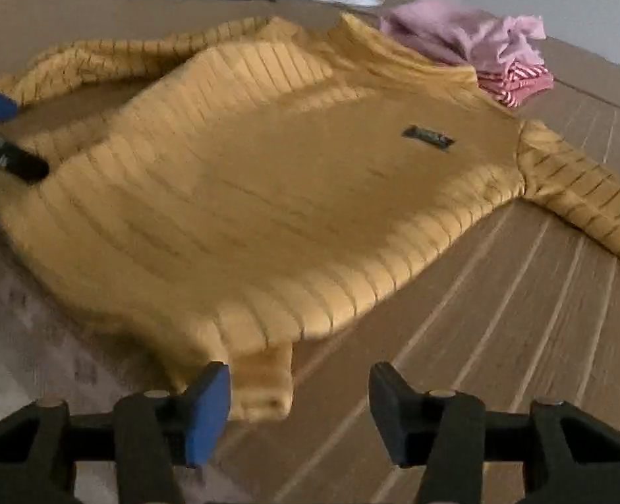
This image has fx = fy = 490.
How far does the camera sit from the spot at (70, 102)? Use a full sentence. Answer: In camera coordinates, the spot at (70, 102) has a depth of 15.6 inches.
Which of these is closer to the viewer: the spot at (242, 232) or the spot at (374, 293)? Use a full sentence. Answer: Of the spot at (242, 232) and the spot at (374, 293), nearest the camera position is the spot at (374, 293).
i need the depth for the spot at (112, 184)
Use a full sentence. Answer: The camera is separated from the spot at (112, 184) by 11.0 inches.
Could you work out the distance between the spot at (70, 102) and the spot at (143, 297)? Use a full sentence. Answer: The direct distance between the spot at (70, 102) and the spot at (143, 297) works out to 11.2 inches.
